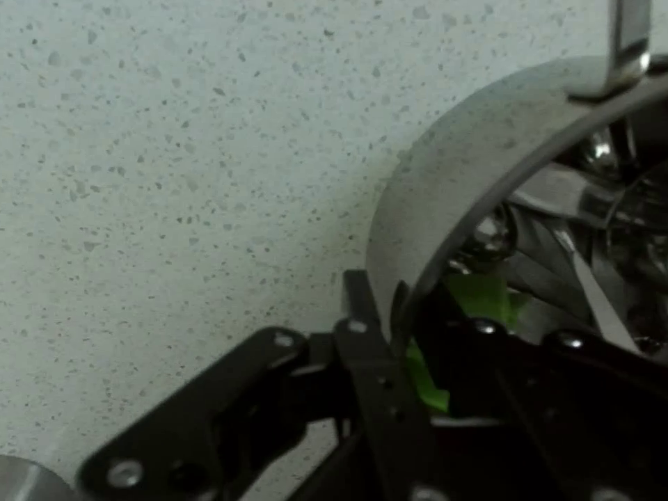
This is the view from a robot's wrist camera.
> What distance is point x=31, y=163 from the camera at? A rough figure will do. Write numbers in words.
two hundred seven millimetres
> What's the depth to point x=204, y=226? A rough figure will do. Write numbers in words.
two hundred twenty-four millimetres
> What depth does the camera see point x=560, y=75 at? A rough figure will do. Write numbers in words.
one hundred fifty-eight millimetres
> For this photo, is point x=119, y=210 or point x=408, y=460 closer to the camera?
point x=408, y=460
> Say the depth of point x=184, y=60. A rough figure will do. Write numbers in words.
one hundred ninety-six millimetres
